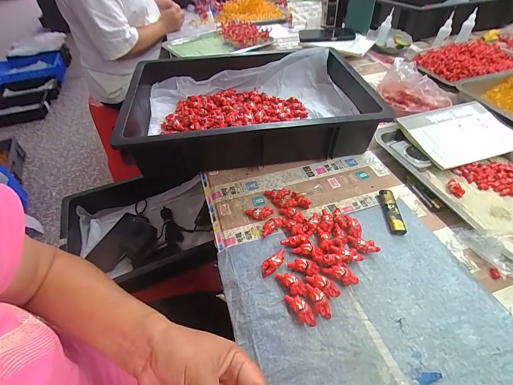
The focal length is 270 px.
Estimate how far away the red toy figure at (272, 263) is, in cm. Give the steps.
Edge pixels: (283, 249), (263, 277)
True size: about 4.5 cm
Size in the image = sqrt((283 - 263)^2 + (277 - 249)^2) = 34 px
Distance = focal length * true size / size in the image = 270 * 4.5 / 34 = 35.7 cm
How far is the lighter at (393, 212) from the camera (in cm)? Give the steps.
Edge pixels: (384, 189), (400, 235)
True size: about 7.3 cm
Size in the image = sqrt((400 - 384)^2 + (235 - 189)^2) = 49 px
Distance = focal length * true size / size in the image = 270 * 7.3 / 49 = 40.2 cm
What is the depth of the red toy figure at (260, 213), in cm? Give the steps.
Edge pixels: (245, 214), (273, 210)
True size: about 4.3 cm
Size in the image = sqrt((273 - 245)^2 + (214 - 210)^2) = 28 px
Distance = focal length * true size / size in the image = 270 * 4.3 / 28 = 41.5 cm
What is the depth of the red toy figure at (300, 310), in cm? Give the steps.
Edge pixels: (288, 295), (312, 326)
True size: about 4.5 cm
Size in the image = sqrt((312 - 288)^2 + (326 - 295)^2) = 39 px
Distance = focal length * true size / size in the image = 270 * 4.5 / 39 = 31.2 cm
